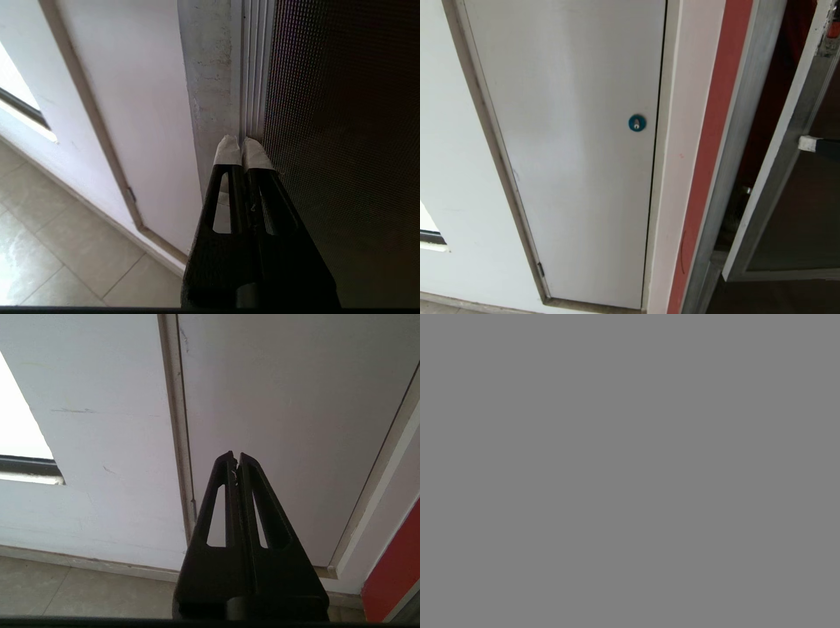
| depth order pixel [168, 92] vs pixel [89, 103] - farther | pixel [89, 103] |
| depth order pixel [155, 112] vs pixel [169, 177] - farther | pixel [169, 177] |
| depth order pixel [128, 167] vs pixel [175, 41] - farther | pixel [128, 167] |
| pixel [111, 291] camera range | 135.7 cm |
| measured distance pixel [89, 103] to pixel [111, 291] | 94.3 cm |
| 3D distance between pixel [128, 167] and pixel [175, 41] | 63.6 cm |
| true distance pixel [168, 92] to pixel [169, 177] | 33.9 cm |
